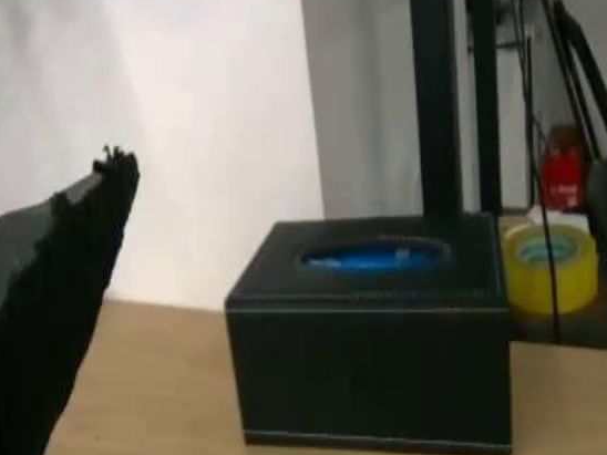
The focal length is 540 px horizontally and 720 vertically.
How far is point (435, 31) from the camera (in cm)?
57.6
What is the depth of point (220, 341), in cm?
55.1
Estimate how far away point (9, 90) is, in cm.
66.7
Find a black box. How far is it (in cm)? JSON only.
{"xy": [349, 359], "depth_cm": 38.3}
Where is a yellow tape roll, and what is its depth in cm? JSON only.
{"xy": [526, 265], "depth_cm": 73.0}
